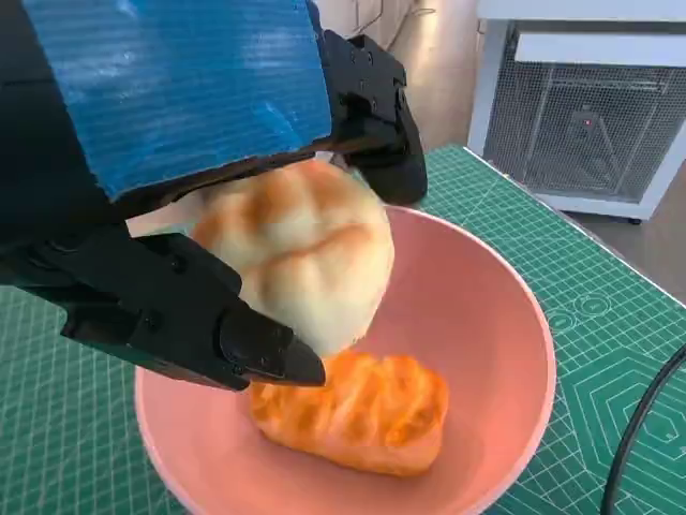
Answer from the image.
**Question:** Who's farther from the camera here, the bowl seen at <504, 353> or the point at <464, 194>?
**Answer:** I'd go with the point at <464, 194>.

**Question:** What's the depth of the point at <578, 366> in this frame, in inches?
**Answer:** Its depth is about 11 inches.

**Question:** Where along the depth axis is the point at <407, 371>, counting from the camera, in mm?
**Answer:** 222 millimeters from the camera.

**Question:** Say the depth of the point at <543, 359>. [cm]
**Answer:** The camera is 19 centimeters from the point at <543, 359>.

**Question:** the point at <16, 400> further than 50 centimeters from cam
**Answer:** no

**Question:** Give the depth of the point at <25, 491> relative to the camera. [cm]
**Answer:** It's about 24 centimeters away.

